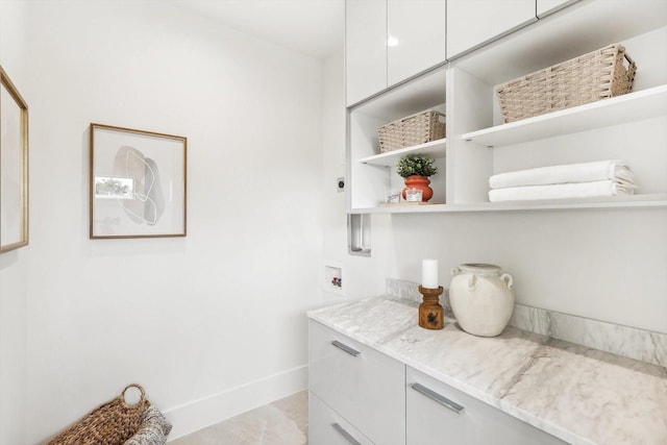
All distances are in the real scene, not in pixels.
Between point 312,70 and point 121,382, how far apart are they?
2.47 metres

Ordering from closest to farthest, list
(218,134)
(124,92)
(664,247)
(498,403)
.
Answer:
1. (498,403)
2. (664,247)
3. (124,92)
4. (218,134)

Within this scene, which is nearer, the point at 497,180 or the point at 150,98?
the point at 497,180

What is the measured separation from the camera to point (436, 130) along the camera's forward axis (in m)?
1.46

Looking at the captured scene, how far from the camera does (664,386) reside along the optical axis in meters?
0.89

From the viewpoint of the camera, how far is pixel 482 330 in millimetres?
1234

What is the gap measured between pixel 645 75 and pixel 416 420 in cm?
139

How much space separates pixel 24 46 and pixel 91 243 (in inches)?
37.6

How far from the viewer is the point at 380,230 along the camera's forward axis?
2047 mm

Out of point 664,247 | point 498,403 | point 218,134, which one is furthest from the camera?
point 218,134

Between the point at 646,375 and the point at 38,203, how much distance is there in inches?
99.0

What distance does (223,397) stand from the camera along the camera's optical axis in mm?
2084

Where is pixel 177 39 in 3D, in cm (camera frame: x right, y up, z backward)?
(-95, 112, -192)

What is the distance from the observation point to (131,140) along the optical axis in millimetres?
1760

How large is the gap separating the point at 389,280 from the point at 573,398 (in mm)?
1167

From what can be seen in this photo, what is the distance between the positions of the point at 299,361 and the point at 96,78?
7.37ft

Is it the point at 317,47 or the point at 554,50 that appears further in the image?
the point at 317,47

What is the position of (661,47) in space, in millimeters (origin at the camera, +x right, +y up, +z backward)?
(1061, 567, -1017)

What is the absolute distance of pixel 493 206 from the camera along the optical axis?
1.14 meters

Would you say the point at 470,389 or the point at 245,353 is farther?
the point at 245,353

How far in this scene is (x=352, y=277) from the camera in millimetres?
2268

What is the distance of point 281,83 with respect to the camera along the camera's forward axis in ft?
7.73

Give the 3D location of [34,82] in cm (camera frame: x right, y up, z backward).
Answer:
(-144, 67, -152)
